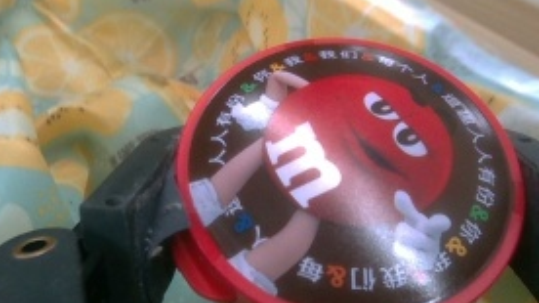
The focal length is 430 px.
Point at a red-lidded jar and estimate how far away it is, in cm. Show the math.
Location: (346, 169)
Edge pixels: (184, 197), (522, 197)
Span in the image = 522 − 184 = 338 px
Actual span ≈ 5.9 cm
Distance = focal length × actual span / span in the image = 430 × 5.9 / 338 = 7.5 cm
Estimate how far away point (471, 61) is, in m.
0.137
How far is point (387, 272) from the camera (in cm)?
6.5
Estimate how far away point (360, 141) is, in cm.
7.8
